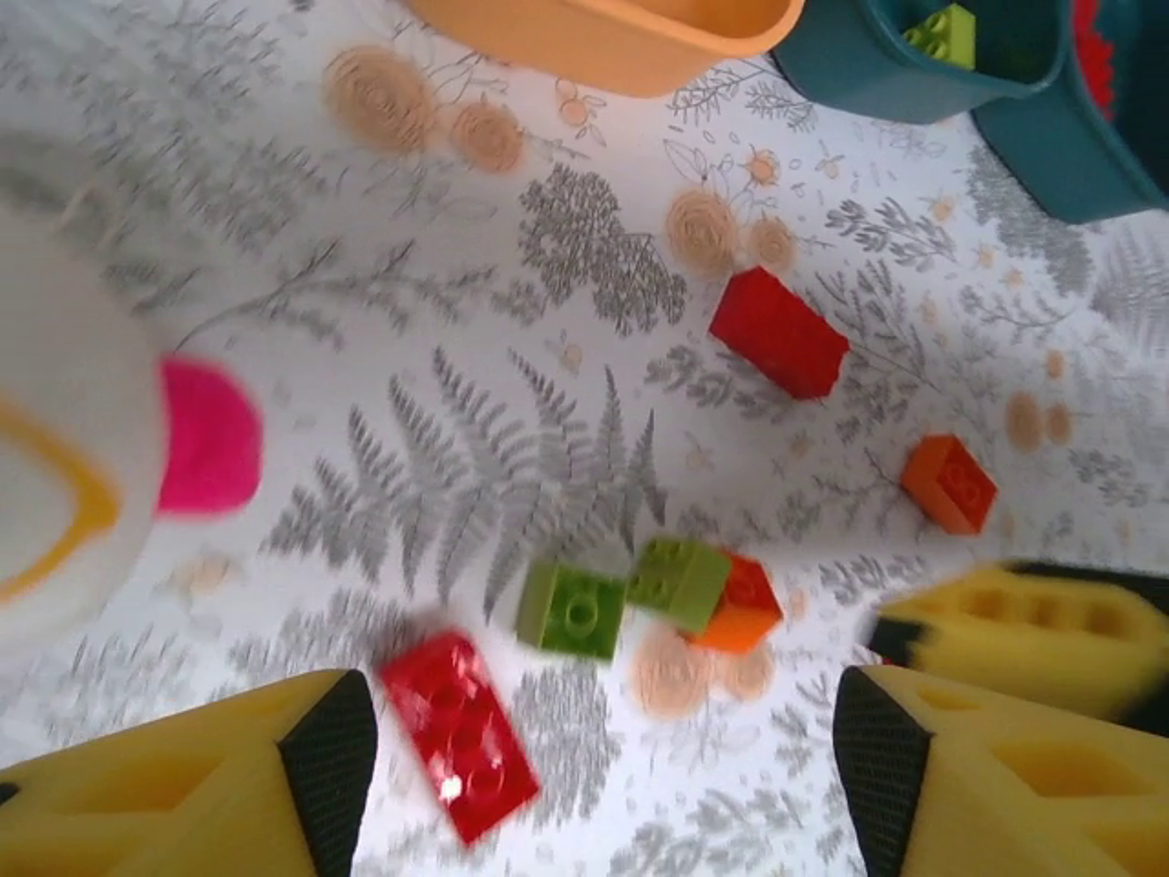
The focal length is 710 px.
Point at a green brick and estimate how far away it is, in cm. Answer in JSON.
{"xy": [572, 607], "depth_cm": 25.9}
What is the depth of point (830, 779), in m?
0.343
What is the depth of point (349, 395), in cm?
24.5
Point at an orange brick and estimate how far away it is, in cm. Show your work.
Pixel: (950, 483)
Opposite edges: (915, 445), (982, 527)
Size in pixels = sqrt((982 - 915)^2 + (527 - 445)^2) = 106 px
True size ≈ 5.6 cm
Distance from the camera = focal length * true size / size in pixels = 710 * 5.6 / 106 = 37.5 cm
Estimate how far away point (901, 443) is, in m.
0.383
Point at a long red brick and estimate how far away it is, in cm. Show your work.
Pixel: (457, 737)
Opposite edges: (418, 643), (504, 819)
Size in pixels = sqrt((504 - 418)^2 + (819 - 643)^2) = 196 px
True size ≈ 6.7 cm
Distance from the camera = focal length * true size / size in pixels = 710 * 6.7 / 196 = 24.3 cm
